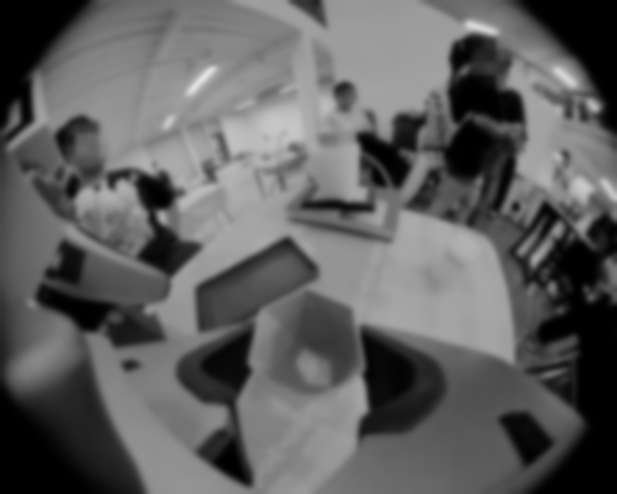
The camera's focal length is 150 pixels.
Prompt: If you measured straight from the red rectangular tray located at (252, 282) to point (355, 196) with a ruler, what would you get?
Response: ~24.4 centimeters

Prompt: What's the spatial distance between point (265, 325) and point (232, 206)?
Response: ~306.8 centimeters

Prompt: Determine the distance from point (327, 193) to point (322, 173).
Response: ~4.0 centimeters

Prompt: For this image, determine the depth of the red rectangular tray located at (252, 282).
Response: ~22.3 centimeters

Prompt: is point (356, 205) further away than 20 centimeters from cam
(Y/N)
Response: Y

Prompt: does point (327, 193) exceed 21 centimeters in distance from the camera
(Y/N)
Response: Y

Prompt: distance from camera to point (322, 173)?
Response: ~26.1 centimeters

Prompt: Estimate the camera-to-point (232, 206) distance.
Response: ~262.1 centimeters

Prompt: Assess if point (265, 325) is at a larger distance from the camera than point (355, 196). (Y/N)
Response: N

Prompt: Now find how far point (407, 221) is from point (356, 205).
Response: ~12.3 centimeters

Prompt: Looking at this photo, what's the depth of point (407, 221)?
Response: ~27.4 centimeters

